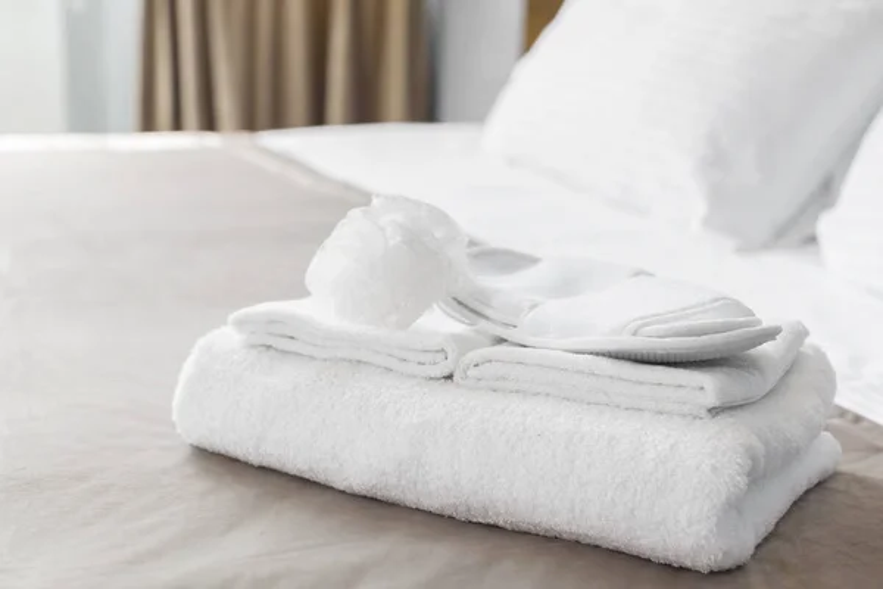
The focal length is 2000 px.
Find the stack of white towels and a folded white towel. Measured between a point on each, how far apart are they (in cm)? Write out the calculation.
Stack of white towels: pixel (521, 396), depth ~ 120.8 cm
Folded white towel: pixel (521, 452), depth ~ 117.2 cm
Difference across the image ~ 3.1 cm
Depth difference = 120.8 - 117.2 = 3.6 cm
Distance = sqrt(difference across the image**2 + depth difference**2) = sqrt(3.1**2 + 3.6**2) = 4.8 cm
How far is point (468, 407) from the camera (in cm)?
120.0
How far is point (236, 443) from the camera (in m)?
1.271
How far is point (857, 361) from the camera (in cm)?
154.6
